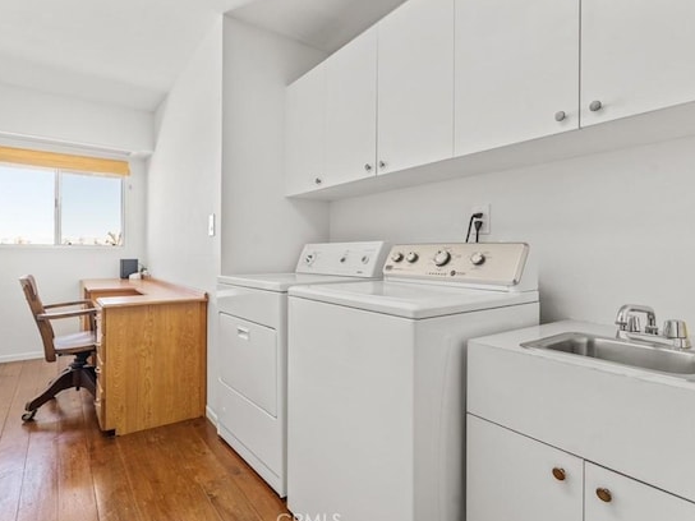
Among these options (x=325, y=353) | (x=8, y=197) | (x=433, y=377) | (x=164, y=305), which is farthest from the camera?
(x=8, y=197)

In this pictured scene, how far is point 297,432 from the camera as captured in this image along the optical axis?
153 cm

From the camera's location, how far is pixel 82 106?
140 inches

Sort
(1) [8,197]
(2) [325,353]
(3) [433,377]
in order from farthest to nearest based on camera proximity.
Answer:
(1) [8,197] → (2) [325,353] → (3) [433,377]

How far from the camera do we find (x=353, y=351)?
1247 millimetres

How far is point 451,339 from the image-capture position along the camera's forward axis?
3.79 feet

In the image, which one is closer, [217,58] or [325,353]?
[325,353]

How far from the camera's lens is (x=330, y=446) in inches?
53.2

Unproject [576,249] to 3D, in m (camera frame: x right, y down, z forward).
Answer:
(0.86, -0.04, 1.50)

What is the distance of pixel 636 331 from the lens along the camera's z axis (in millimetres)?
1202

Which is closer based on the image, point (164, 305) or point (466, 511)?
point (466, 511)

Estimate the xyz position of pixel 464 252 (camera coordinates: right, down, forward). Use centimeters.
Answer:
(47, -3, 159)

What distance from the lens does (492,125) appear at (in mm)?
1369

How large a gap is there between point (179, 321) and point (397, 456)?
1.79 metres

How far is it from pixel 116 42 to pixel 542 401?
312cm

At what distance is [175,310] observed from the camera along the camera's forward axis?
2.41m

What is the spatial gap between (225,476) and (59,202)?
11.4 feet

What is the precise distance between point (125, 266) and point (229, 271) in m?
2.37

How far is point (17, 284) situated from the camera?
3.60 metres

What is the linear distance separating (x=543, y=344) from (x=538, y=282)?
0.49 metres

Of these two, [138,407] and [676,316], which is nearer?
[676,316]

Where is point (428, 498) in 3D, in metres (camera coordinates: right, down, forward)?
(0.22, 0.66, 1.10)

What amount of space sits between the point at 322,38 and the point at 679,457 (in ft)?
8.63
